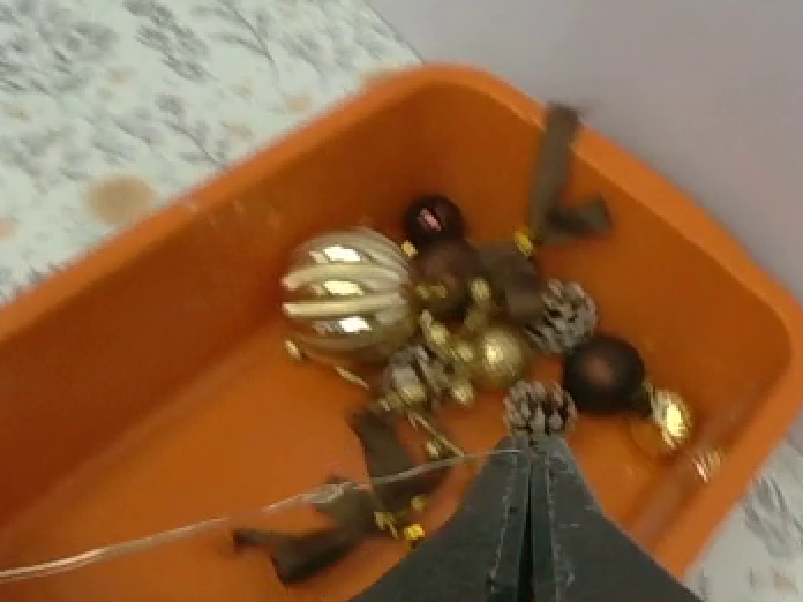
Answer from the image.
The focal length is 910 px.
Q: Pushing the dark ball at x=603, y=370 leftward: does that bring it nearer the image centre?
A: Yes.
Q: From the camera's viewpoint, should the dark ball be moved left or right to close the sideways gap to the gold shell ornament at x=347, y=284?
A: Left.
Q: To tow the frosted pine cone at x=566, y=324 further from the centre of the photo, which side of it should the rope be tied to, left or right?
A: Right.
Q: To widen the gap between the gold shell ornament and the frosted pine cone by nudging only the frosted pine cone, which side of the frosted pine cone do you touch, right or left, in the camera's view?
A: Left.
